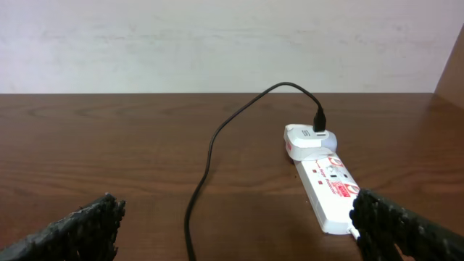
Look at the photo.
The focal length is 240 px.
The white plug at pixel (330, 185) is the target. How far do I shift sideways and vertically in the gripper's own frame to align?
right: 12.7 cm and down: 11.8 cm
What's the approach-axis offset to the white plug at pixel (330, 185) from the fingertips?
~17.0 cm
